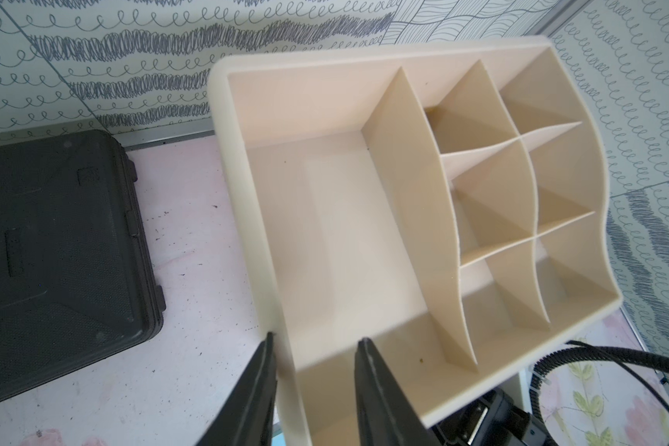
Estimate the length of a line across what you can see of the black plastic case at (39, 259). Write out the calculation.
Real size ≈ 22.6 cm
Opposite edges: (19, 143), (60, 376)
Apparent size = √((60 − 19)² + (376 − 143)²) = 237 px
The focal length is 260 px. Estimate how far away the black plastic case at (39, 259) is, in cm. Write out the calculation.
Depth = focal length × real size / apparent size = 260 × 22.6 / 237 = 24.8 cm
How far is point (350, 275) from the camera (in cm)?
16.4
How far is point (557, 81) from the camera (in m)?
0.18
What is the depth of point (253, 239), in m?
0.10
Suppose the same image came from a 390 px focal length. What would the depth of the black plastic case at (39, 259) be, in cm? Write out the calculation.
Depth = focal length × real size / apparent size = 390 × 22.6 / 237 = 37.2 cm
